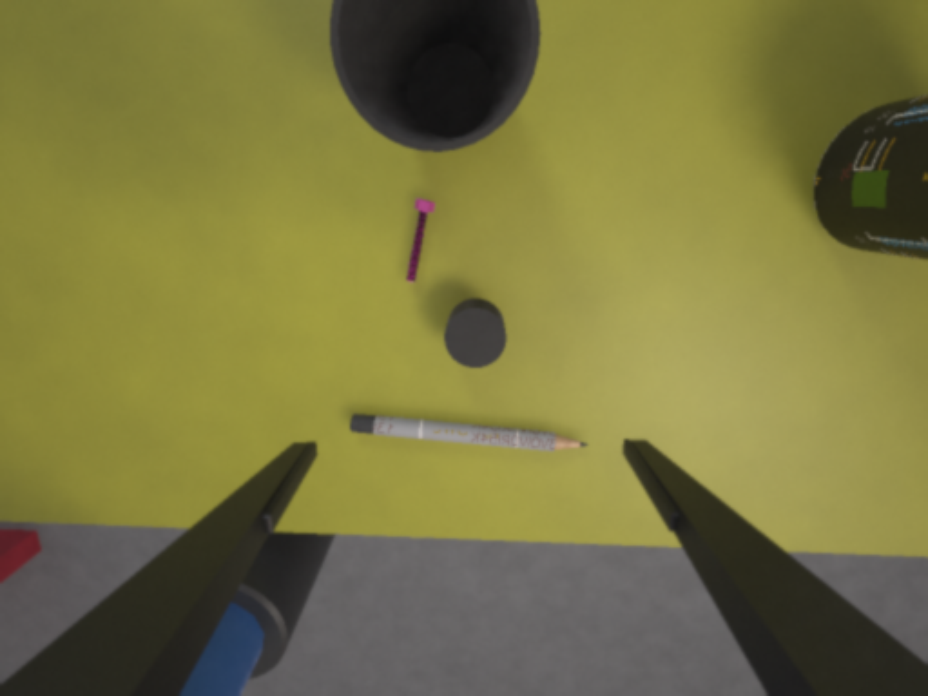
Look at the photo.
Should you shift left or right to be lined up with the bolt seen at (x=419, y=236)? left
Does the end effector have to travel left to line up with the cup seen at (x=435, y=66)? yes
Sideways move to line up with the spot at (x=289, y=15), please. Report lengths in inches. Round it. left 4 inches
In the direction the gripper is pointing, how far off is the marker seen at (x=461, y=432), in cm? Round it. 13 centimeters
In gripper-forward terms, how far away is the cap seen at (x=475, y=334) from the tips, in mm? 118 millimeters
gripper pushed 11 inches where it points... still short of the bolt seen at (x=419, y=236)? no
